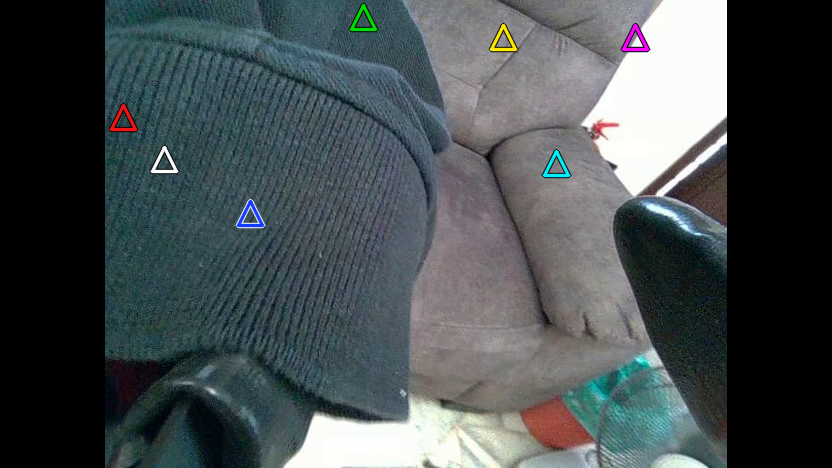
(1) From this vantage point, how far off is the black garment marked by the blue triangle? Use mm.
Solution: 65 mm
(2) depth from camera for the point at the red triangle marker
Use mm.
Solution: 60 mm
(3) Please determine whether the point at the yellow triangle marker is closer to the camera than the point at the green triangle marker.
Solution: no
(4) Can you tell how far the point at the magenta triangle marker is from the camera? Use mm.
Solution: 931 mm
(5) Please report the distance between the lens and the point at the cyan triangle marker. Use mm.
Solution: 840 mm
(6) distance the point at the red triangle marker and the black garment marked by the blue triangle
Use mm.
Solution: 24 mm
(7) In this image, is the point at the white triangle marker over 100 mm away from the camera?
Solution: no
